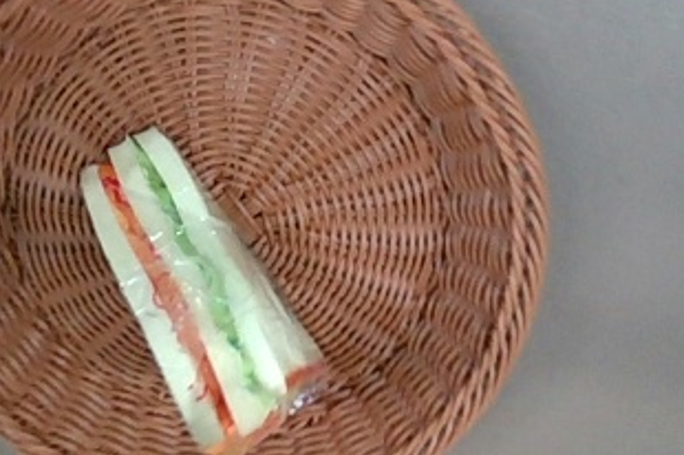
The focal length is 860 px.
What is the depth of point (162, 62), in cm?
40.1
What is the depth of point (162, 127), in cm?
40.7
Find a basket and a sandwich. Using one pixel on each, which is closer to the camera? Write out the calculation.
Basket: at (400, 109), depth ≈ 40.4 cm
Sandwich: at (199, 297), depth ≈ 35.2 cm
Depths: 35.2 < 40.4
Closer to the camera: sandwich
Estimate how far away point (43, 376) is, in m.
0.435
